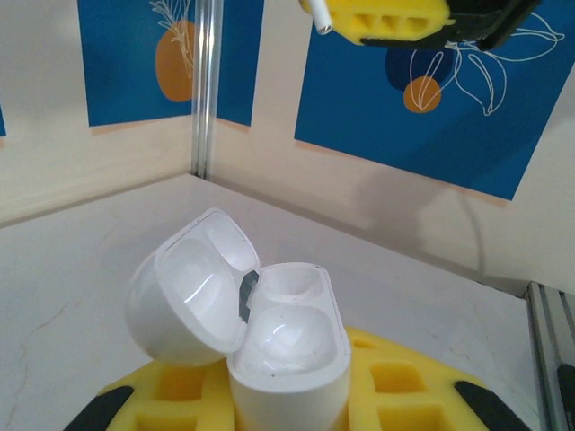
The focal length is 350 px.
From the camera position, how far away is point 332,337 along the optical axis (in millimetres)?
60

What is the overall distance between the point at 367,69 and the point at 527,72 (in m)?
0.248

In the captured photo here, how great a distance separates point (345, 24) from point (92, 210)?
580mm

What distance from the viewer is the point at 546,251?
1.906 ft

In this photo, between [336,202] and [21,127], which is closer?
[21,127]

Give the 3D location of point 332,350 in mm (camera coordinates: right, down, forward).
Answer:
(7, 22, 58)

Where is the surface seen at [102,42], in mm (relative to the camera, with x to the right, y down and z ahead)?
(-308, -287, 581)

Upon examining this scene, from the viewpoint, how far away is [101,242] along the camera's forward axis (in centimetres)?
51.9

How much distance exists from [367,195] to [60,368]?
0.561 meters

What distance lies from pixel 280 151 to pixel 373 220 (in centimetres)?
24.8

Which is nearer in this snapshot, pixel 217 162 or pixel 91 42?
pixel 91 42

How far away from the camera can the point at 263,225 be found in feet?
2.106

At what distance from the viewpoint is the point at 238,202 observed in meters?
0.721

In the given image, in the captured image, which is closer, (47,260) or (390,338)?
(390,338)

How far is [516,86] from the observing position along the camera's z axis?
0.534 meters

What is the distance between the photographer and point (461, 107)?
57.9cm

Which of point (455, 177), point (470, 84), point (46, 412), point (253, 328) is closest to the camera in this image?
point (253, 328)

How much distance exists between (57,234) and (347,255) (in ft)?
1.473

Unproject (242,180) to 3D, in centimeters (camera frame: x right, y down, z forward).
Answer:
(-11.0, -8.2, 84.8)

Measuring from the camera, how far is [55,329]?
36.3 centimetres

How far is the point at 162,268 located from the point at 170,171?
0.809m

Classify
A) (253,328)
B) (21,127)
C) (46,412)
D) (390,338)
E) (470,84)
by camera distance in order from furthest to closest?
(470,84) → (21,127) → (390,338) → (46,412) → (253,328)

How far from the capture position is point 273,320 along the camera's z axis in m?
0.064
